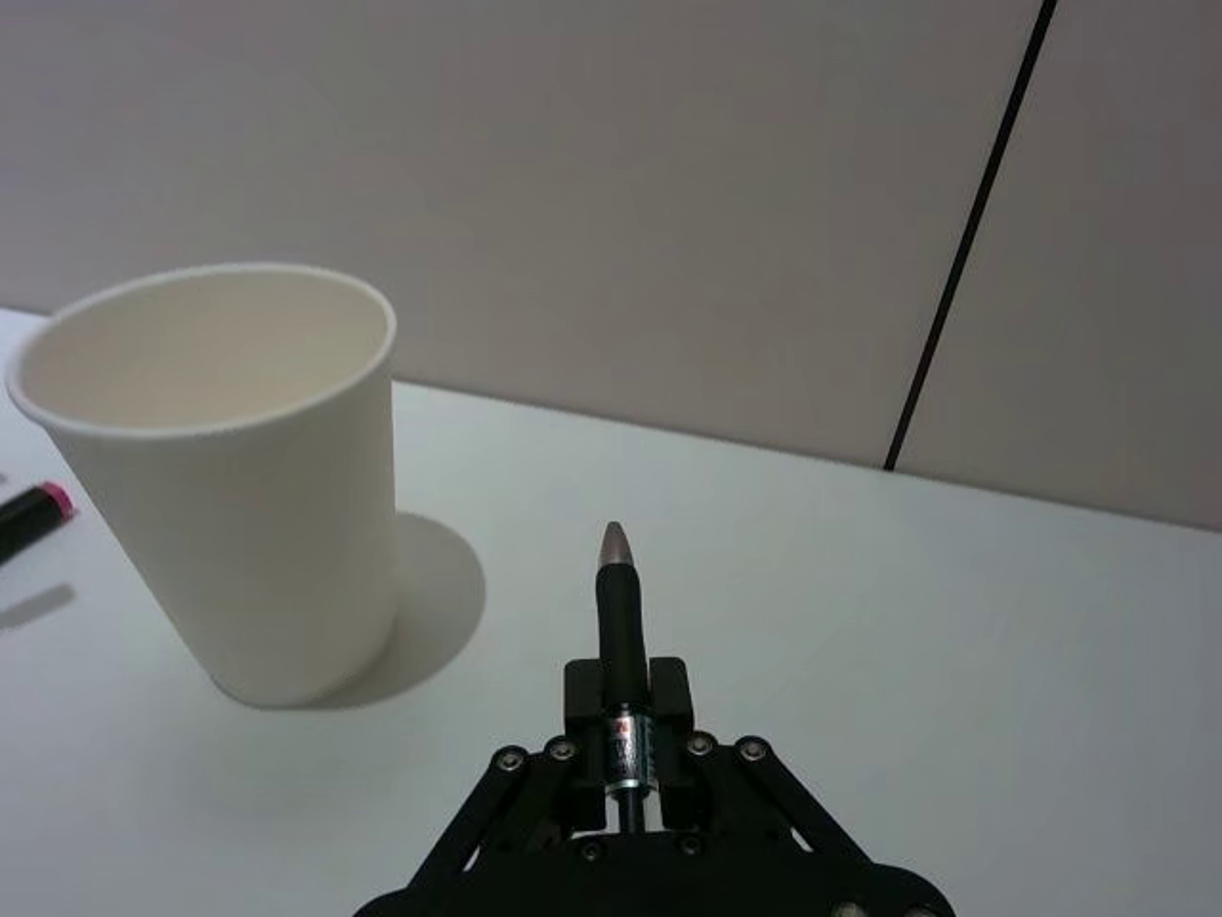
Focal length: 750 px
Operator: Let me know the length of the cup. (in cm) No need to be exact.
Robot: 13
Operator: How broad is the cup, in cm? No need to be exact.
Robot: 8
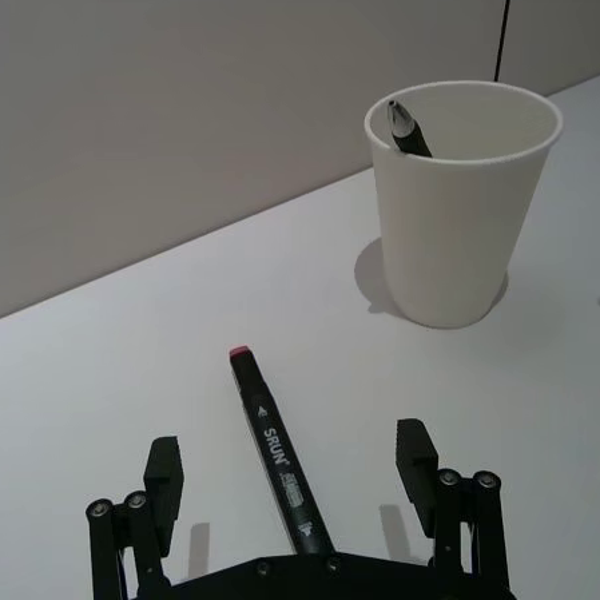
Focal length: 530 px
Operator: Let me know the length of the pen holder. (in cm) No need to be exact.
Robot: 12
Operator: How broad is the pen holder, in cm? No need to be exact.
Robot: 7
